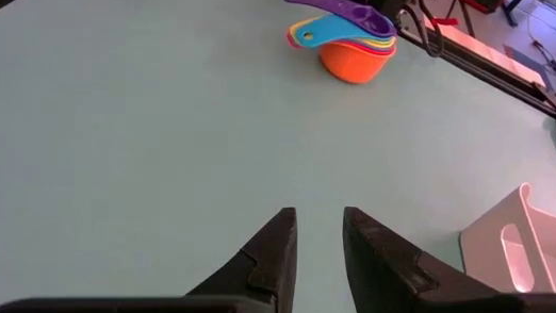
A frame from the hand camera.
camera depth of the spot at (x=477, y=78) (cm)	57.6
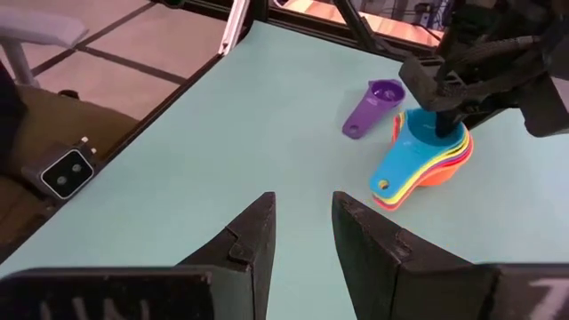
camera depth of the spot at (x=220, y=100) (cm)	43.5
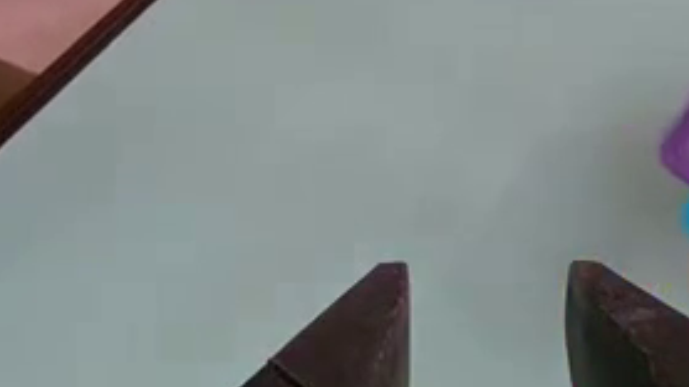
camera depth of the spot at (x=425, y=110) (cm)	39.6
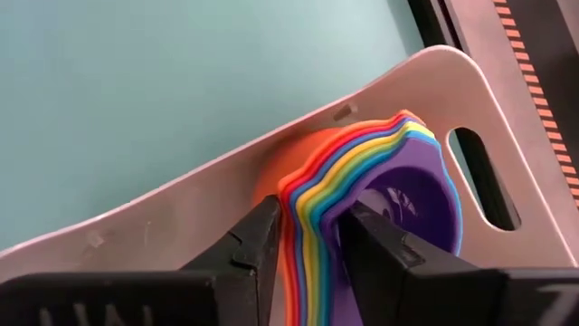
camera depth of the spot at (x=548, y=249) (cm)	14.0
